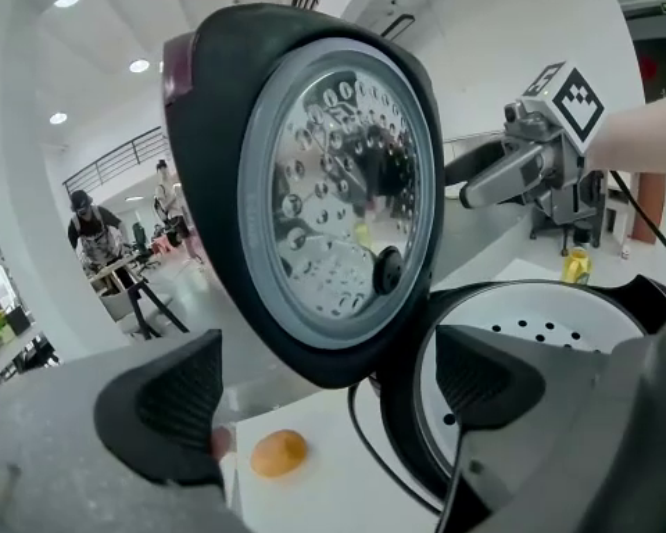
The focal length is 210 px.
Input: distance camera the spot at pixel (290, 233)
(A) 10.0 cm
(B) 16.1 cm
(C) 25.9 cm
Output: (A)
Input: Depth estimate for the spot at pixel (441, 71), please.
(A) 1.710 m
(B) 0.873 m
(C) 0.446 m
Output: (A)
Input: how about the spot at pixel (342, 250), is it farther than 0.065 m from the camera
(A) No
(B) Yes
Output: (B)
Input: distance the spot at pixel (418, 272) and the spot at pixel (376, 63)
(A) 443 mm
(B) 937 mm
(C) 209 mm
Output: (C)
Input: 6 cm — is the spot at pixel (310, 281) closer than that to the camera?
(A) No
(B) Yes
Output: (A)
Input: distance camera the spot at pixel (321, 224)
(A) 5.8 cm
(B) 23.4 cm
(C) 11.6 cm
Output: (C)
